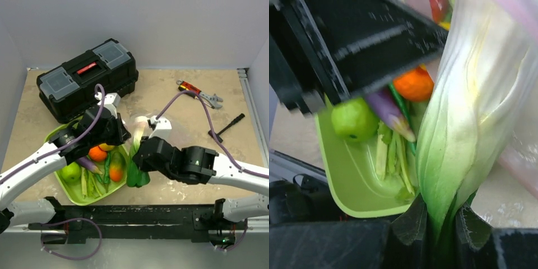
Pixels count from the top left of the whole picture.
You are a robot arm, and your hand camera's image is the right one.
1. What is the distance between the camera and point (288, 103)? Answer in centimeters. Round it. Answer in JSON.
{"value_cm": 12}
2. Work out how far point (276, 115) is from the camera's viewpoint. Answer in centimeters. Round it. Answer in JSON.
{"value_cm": 64}
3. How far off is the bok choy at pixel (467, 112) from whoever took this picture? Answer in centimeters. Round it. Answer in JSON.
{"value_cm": 11}
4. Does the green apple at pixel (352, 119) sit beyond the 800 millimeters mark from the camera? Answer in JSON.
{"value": false}
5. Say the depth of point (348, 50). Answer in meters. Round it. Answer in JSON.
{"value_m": 0.14}
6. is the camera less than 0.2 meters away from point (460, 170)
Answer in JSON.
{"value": true}
